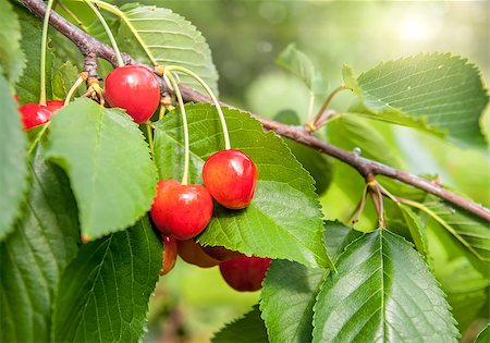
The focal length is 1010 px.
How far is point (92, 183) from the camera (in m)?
0.289
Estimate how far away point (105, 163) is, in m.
0.299
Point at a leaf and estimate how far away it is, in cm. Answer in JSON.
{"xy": [272, 197], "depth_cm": 35.9}
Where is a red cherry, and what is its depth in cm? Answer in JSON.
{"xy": [181, 209], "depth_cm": 33.3}
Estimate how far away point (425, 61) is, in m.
0.405
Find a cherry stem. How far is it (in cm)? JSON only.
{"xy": [184, 124], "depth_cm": 35.6}
